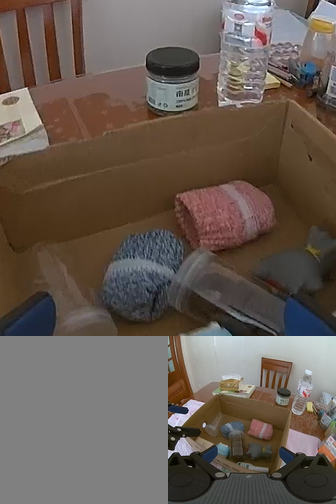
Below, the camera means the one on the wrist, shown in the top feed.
Is the blue-grey knitted roll at [143, 273] or the cardboard box at [131, 167] the nearer one? the blue-grey knitted roll
Compute the norm of the vector from the dark-lidded jar at [173, 78] to the cardboard box at [131, 167]. 19.7 centimeters
Say how far the blue-grey knitted roll at [143, 273] is from the pink knitted roll at [225, 211]. 10.2 centimeters
